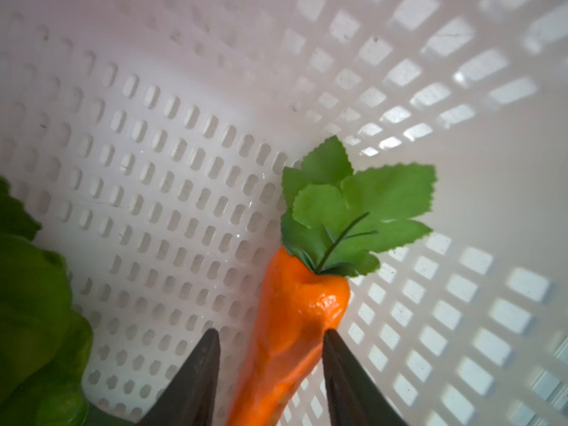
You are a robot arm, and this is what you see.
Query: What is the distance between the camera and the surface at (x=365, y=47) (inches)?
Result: That's 2.6 inches.
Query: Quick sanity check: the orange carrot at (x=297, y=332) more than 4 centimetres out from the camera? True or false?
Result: true
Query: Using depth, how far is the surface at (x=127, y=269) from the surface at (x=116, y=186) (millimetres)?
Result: Best guess: 40 millimetres.
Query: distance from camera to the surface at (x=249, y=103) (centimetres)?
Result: Depth: 11.3 centimetres.
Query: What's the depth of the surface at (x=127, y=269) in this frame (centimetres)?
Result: Roughly 12.0 centimetres.
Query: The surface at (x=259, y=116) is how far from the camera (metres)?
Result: The surface at (x=259, y=116) sits about 0.116 metres away.
